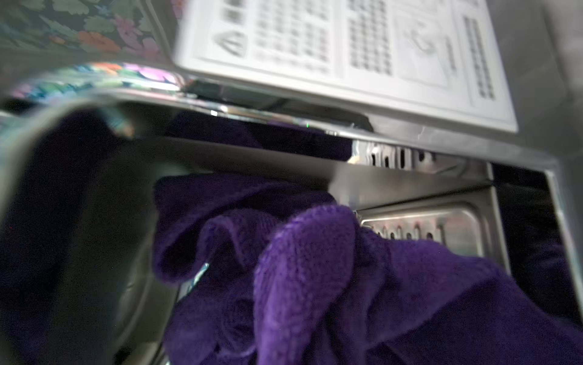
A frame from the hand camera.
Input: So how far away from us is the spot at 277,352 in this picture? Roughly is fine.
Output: Approximately 5 cm.
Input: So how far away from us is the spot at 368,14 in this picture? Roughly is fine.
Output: Approximately 6 cm.
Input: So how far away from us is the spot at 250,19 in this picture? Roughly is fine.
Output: Approximately 6 cm.
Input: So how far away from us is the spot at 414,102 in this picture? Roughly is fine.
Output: Approximately 6 cm.
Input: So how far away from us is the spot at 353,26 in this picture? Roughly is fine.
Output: Approximately 6 cm.
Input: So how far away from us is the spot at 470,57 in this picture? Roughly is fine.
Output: Approximately 7 cm.
